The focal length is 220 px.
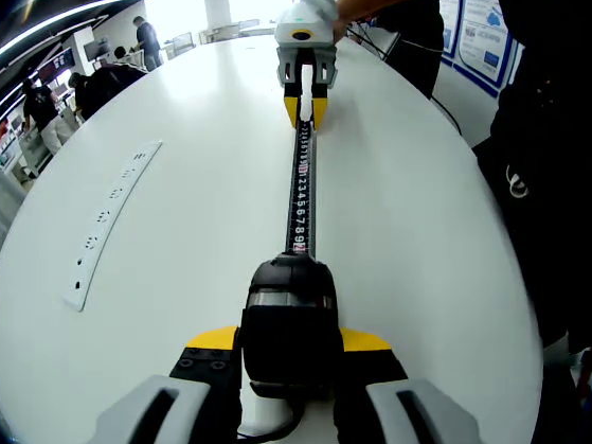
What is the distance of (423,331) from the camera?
0.494 feet

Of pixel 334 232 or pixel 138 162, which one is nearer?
pixel 334 232

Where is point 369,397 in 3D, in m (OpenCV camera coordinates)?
(0.023, 0.055, 0.051)

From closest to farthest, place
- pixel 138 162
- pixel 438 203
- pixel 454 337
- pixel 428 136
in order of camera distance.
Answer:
pixel 454 337 → pixel 438 203 → pixel 138 162 → pixel 428 136

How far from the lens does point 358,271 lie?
0.19 meters

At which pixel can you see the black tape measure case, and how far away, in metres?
(290,318), 0.083 metres

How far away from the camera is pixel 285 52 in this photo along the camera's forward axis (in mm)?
254

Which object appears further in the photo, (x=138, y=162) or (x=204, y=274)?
(x=138, y=162)

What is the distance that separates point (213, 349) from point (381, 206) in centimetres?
21.1

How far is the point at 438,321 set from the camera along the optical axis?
0.15 metres

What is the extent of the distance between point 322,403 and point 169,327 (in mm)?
137

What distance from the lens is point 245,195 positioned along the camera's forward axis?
0.781 feet

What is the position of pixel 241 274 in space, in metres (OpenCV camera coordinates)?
(-0.047, 0.045, 0.185)

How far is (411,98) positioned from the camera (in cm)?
44.2

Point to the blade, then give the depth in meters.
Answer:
(301, 189), 0.236 meters

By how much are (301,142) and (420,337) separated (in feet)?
0.86

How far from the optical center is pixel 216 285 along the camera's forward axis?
178 mm

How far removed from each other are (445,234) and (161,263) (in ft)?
0.98

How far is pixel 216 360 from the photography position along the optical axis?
7.2cm
